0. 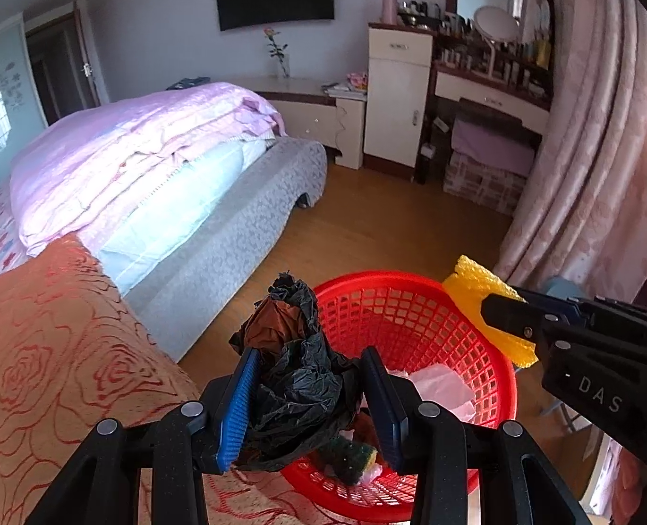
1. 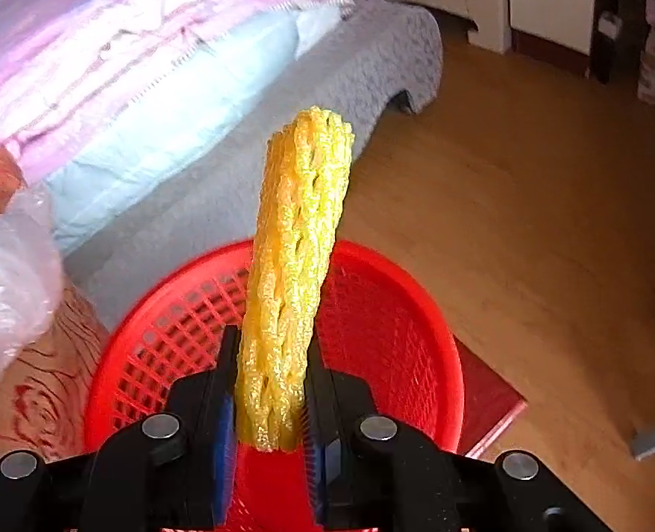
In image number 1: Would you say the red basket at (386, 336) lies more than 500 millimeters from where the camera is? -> no
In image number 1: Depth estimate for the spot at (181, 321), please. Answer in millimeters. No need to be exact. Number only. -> 289
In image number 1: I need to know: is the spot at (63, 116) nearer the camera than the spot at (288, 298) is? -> no
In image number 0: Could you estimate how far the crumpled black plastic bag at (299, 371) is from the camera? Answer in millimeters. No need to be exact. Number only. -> 92
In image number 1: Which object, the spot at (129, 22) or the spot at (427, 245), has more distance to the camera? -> spot at (427, 245)
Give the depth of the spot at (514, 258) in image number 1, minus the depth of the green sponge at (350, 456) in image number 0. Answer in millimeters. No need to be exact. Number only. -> 663
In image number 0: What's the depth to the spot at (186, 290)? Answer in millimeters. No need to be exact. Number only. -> 686
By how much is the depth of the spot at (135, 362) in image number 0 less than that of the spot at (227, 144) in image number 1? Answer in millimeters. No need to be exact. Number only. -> 681
